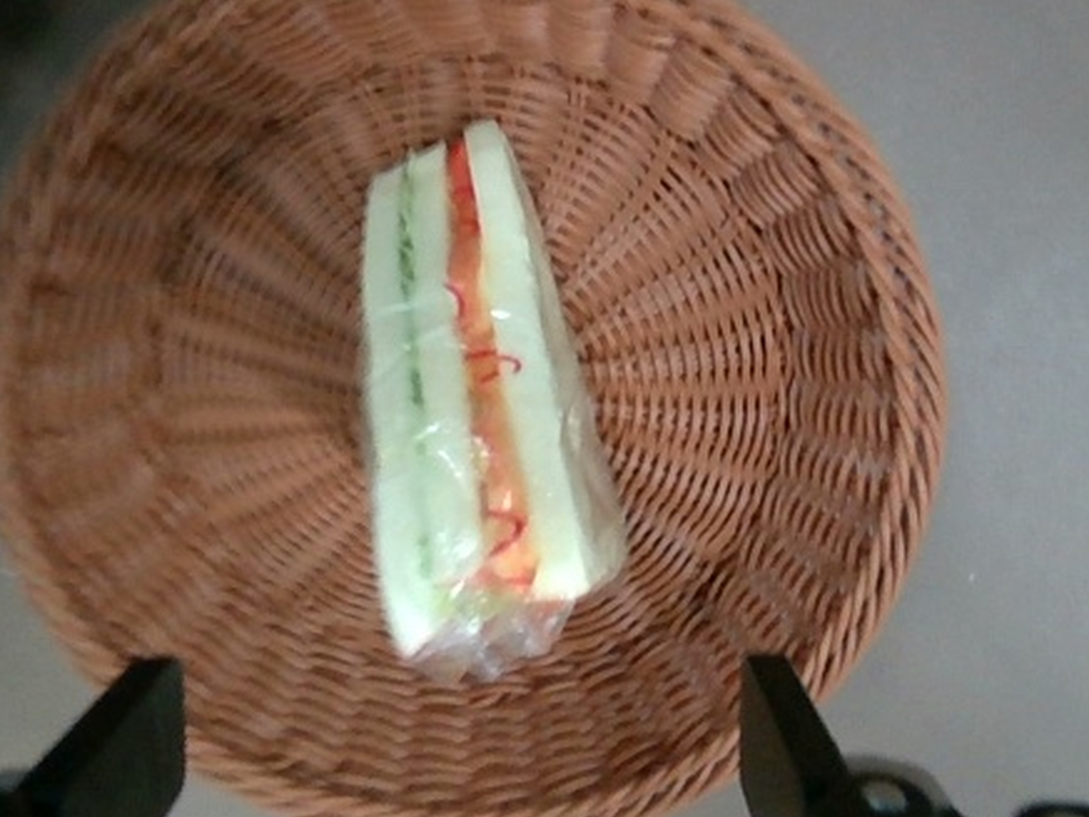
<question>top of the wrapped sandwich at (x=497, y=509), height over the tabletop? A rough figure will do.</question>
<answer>Measured up from the tabletop, the highest point of the wrapped sandwich at (x=497, y=509) is at 8 cm.</answer>
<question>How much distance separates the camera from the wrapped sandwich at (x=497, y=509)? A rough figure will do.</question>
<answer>In camera coordinates, the wrapped sandwich at (x=497, y=509) has a depth of 27 cm.</answer>
